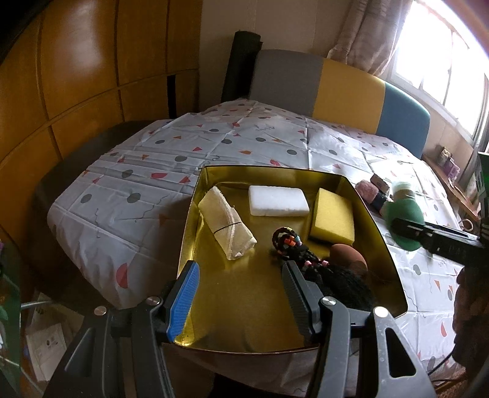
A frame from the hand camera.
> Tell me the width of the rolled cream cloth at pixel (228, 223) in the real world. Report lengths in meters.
Approx. 0.046 meters
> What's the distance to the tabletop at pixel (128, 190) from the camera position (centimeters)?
Approx. 34.0 centimeters
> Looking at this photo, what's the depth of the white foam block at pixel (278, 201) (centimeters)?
Approx. 30.0 centimeters
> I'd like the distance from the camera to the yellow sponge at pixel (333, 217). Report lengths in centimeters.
Approx. 27.2 centimeters
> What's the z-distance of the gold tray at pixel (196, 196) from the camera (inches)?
Approx. 10.9 inches
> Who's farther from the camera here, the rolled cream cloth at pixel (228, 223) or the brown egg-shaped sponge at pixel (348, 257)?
The rolled cream cloth
